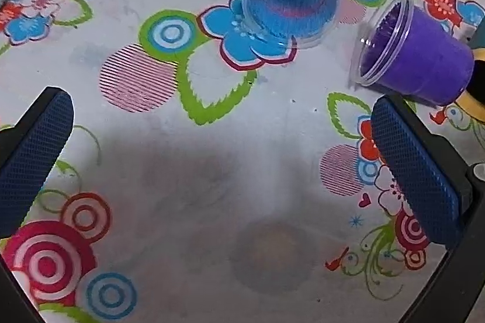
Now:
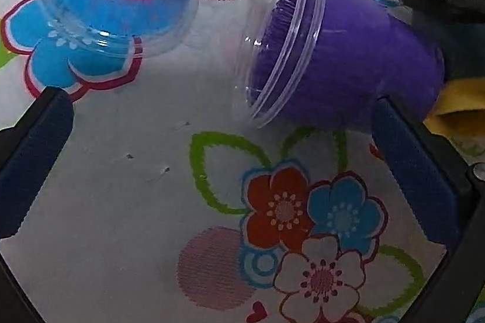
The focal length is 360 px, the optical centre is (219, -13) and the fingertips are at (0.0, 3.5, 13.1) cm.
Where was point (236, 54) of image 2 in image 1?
[352, 53]
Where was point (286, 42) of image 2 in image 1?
[391, 34]
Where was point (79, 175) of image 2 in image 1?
[261, 109]
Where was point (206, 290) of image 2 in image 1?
[335, 182]
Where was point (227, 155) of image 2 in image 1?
[349, 106]
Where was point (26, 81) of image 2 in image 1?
[221, 54]
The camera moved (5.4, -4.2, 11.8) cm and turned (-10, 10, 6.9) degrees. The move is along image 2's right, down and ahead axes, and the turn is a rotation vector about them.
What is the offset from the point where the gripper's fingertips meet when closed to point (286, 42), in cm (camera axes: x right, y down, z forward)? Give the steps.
In image 1: (391, 34)
Lens distortion: noticeable, but triangulation still works here
Without the rotation = (391, 34) rotated by (10, -10, -6.9) degrees = (319, -46)
Parallax in y = -46 − 42 = -88 px
Pixels from centre = -46 − (-13) = -33 px
Depth = (focal length × move down − pixels from centre × move ahead) / parallax = (360 × (-4.2) − (-33) × 11.8) / (-88) = (-1512 − (-389.4)) / (-88) = -1122.6 / (-88) = 12.8 cm
Right of the camera = (x − centre x) × depth / focal length = (286 − 219) × 12.8 / 360 = 2.4 cm
Down from the camera = (y − centre y) × depth / focal length = (42 − (-13)) × 12.8 / 360 = 2.0 cm
Offset = (right, down, depth) − fingertips = (2.4, 2.0, 12.8) − (0.0, 3.5, 13.1) = (2.4, -1.5, -0.3) cm
Would the fingertips close on that exact spot? maybe
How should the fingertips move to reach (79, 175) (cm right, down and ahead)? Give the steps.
In image 1: (261, 109)
Lens distortion: too large to triangulate
Depth by eye ≈ 13.3 cm
Right of the camera ≈ -6.1 cm
Down from the camera ≈ 8.2 cm
Offset = (right, down, depth) − fingertips = (-6.1, 8.2, 13.3) − (0.0, 3.5, 13.1) = (-6.1, 4.7, 0.2) cm
Would the fingertips close on that exact spot? no
